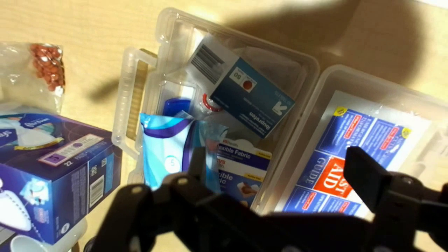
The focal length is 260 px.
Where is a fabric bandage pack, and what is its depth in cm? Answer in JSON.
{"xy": [241, 171], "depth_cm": 29.8}
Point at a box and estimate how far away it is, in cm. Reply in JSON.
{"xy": [311, 63], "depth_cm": 25.2}
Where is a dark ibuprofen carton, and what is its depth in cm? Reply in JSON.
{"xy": [253, 96], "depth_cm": 26.1}
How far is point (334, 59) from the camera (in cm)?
29.5
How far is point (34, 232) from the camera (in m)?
0.31
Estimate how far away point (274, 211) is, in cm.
35.9
